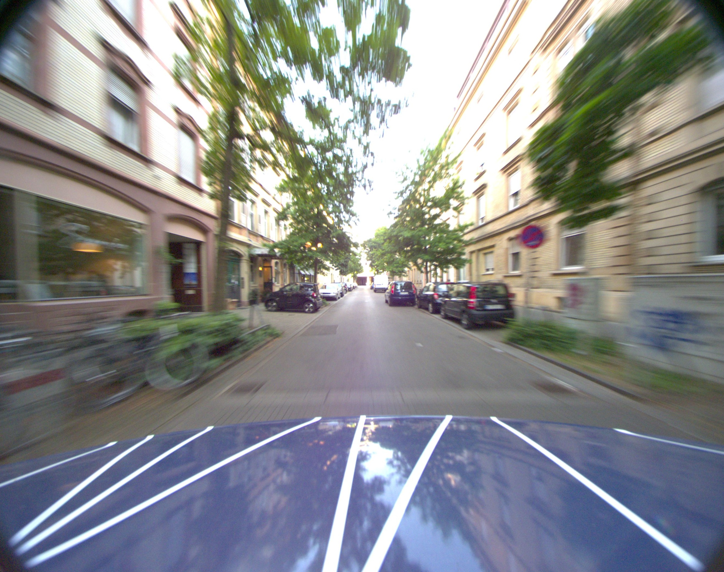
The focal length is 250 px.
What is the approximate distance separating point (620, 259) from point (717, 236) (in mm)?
2189

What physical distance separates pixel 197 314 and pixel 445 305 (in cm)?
1099

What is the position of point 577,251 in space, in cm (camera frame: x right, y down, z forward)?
(809, -141, 962)

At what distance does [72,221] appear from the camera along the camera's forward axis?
336 inches

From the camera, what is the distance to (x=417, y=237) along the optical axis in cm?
1631

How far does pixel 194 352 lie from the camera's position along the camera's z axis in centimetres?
374

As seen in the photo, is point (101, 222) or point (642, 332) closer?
point (642, 332)

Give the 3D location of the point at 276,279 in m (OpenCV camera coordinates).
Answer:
(-7.17, -0.77, 20.87)

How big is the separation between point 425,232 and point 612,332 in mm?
11374

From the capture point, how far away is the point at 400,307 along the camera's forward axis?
1516 cm

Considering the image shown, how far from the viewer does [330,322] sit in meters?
10.9

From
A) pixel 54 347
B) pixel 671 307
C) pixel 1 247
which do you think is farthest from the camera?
pixel 1 247

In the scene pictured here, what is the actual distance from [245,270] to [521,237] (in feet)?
44.9

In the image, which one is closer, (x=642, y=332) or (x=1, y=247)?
(x=642, y=332)

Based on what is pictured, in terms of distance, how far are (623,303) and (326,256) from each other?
1319cm

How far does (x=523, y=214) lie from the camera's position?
41.7ft

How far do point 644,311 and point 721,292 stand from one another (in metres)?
1.06

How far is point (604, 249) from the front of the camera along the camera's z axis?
8338 millimetres

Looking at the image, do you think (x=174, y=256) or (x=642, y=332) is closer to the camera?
(x=642, y=332)

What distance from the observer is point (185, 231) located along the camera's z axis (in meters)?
10.4

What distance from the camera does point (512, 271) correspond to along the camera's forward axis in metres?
14.1

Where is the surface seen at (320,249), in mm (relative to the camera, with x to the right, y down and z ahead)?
(-2625, -2412, 15583)

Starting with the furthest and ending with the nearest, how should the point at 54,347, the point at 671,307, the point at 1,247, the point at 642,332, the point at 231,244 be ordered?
the point at 231,244 → the point at 1,247 → the point at 642,332 → the point at 671,307 → the point at 54,347
